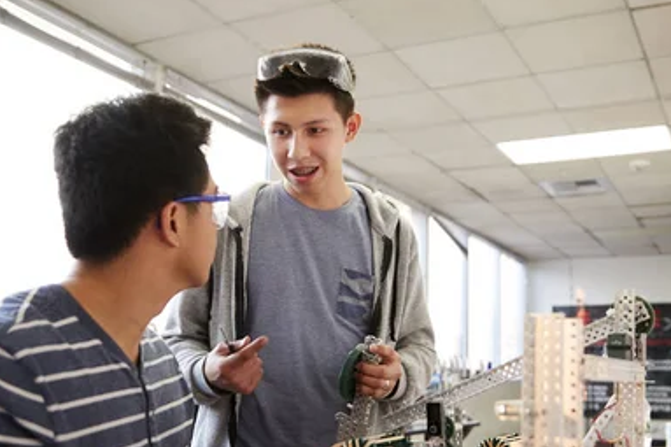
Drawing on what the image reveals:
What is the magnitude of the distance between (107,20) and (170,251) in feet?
10.9

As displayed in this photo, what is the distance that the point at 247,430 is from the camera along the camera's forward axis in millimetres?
1515

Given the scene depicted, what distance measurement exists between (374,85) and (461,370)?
4157mm

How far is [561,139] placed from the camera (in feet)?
19.0

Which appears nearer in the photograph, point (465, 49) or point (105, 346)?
point (105, 346)

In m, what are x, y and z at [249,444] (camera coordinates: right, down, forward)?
(-0.17, 0.44, 1.50)

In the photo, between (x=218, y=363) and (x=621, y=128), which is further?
(x=621, y=128)

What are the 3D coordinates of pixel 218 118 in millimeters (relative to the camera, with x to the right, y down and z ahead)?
(-804, -722, 5206)

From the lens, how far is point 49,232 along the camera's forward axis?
396 centimetres

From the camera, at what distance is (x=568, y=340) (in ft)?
2.80

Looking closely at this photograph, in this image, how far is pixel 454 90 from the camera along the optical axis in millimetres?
4889

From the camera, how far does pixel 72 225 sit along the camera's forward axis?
3.59ft

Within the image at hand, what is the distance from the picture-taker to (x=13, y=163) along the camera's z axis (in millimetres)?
3841

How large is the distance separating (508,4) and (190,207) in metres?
3.01

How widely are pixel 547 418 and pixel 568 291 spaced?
35.3 ft

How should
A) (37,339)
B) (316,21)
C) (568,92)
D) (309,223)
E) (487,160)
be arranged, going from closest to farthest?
(37,339)
(309,223)
(316,21)
(568,92)
(487,160)

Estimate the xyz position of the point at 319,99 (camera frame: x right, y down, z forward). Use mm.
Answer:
(-34, -274, 1655)

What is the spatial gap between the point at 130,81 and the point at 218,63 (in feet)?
1.72

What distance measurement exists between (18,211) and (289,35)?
170 centimetres

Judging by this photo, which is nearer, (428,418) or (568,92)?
(428,418)

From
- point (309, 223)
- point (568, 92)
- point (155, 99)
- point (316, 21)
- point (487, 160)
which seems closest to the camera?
point (155, 99)

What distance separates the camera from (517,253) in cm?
1076

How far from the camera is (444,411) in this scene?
1.30m
